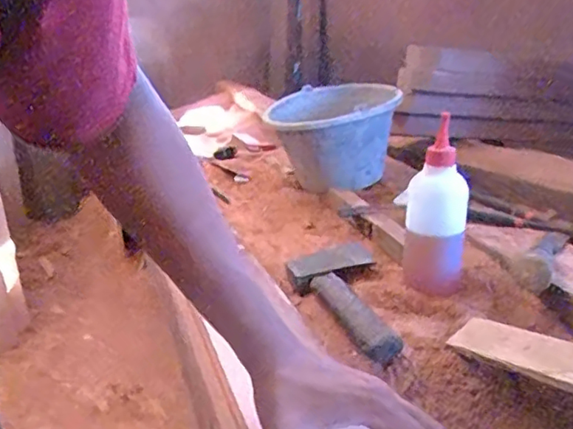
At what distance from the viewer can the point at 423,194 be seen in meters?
0.789

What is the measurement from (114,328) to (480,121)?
1504mm

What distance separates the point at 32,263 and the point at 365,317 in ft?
6.913

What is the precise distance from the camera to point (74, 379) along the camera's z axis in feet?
6.330

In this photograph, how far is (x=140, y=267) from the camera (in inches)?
90.39

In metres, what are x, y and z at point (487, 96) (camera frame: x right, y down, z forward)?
(0.397, -0.235, 1.197)

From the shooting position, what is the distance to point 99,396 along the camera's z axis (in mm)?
1863

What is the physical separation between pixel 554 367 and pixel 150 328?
5.816ft

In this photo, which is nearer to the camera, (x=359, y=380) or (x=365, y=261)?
(x=359, y=380)

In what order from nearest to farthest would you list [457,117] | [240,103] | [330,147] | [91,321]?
[330,147] → [457,117] → [91,321] → [240,103]

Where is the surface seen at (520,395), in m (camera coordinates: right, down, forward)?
(0.227, 0.176, 0.590)

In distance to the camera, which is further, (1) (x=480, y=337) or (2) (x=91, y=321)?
(2) (x=91, y=321)

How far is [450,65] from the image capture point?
1257 mm

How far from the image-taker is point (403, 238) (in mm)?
855

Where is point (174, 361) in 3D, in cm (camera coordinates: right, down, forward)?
(-38.1, 50.2, 200.8)

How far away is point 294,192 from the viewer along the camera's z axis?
3.878 ft

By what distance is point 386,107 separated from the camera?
120.1 centimetres

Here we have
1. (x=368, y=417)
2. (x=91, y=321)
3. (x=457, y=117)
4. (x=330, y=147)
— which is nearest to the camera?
(x=368, y=417)

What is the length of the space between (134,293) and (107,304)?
116 millimetres

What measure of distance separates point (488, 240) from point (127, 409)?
4.489 feet

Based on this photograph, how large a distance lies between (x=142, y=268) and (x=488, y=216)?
158.9 centimetres

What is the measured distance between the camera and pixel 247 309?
0.412 meters

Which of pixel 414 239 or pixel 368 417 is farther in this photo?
pixel 414 239
